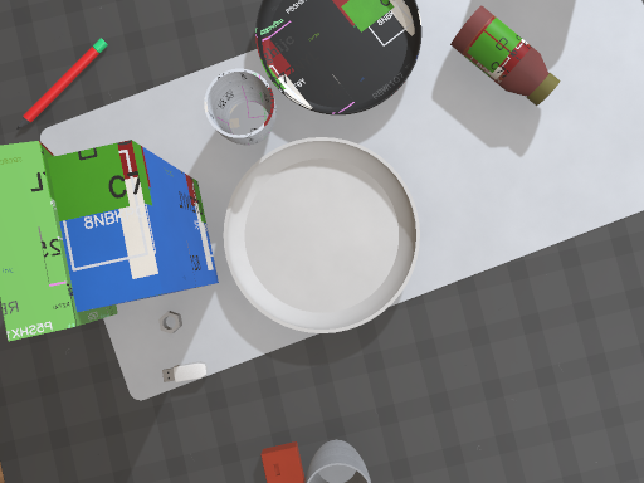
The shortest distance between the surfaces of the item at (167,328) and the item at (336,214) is 69mm.
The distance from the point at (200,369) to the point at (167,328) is 52mm.
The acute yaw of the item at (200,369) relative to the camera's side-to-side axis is 9°.
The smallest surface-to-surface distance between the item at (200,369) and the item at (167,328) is 33mm.
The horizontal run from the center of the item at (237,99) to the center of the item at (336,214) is 138mm.
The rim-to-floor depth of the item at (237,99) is 57mm.
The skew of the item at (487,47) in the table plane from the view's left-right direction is 41°.
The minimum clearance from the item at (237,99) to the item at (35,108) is 140mm.
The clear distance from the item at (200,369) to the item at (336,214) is 78mm.
